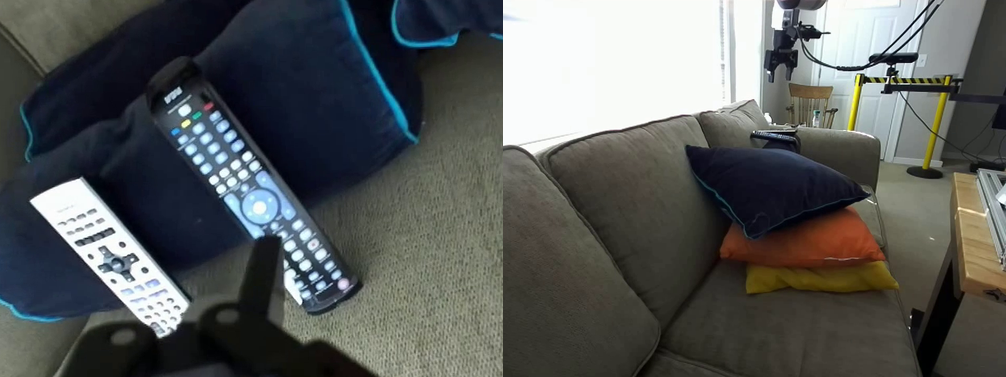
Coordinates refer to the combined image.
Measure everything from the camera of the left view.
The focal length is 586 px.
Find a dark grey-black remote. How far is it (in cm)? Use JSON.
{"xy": [250, 186], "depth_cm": 40.9}
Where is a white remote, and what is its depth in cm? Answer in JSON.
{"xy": [110, 258], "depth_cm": 43.8}
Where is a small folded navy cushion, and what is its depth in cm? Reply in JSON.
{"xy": [322, 105], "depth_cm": 41.0}
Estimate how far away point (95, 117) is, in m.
0.568
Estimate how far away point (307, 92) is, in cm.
40.8
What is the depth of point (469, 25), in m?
0.398
